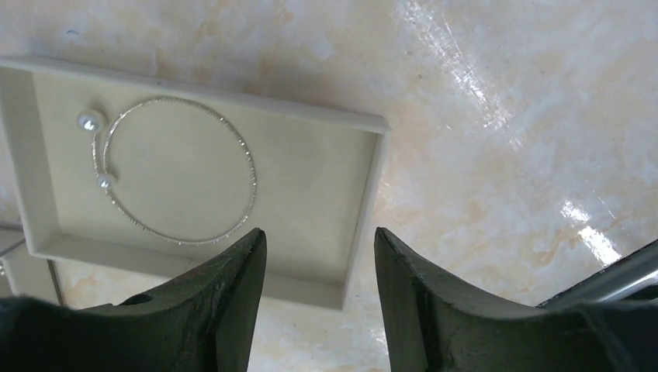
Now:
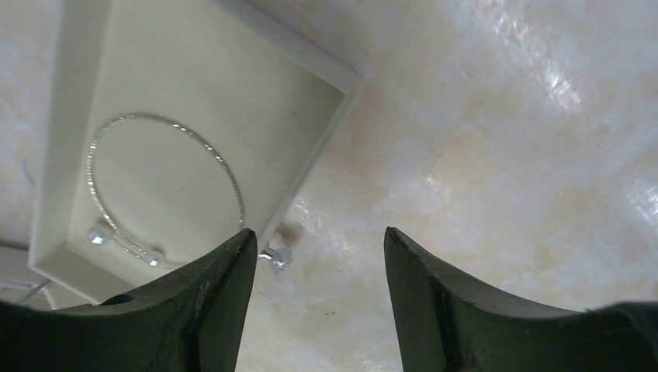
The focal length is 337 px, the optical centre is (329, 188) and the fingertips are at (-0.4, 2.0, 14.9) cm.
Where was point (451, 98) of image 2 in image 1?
[397, 72]
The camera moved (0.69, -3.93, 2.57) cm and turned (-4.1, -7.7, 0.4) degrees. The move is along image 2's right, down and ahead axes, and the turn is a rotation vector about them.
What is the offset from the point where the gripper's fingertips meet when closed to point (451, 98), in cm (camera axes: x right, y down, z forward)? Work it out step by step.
Match in image 1: (397, 72)
Lens distortion: small
With the camera's turn undone = (397, 72) rotated by (4.1, 7.7, -0.4) degrees = (448, 39)
Parallax in y = 39 − 98 = -59 px
Pixels from centre = 39 − 188 = -149 px
Depth = (focal length × move down − pixels from centre × move ahead) ÷ parallax = (337 × (-3.93) − (-149) × 2.57) ÷ (-59) = (-1324.41 − (-382.93)) ÷ (-59) = -941.48 ÷ (-59) = 16.0 cm
Right of the camera = (x − centre x) × depth ÷ focal length = (451 − 329) × 16.0 ÷ 337 = 5.8 cm
Down from the camera = (y − centre y) × depth ÷ focal length = (98 − 188) × 16.0 ÷ 337 = -4.3 cm
Offset = (right, down, depth) − fingertips = (5.8, -4.3, 16.0) − (-0.4, 2.0, 14.9) = (6.2, -6.3, 1.1) cm
Between the fingers? no
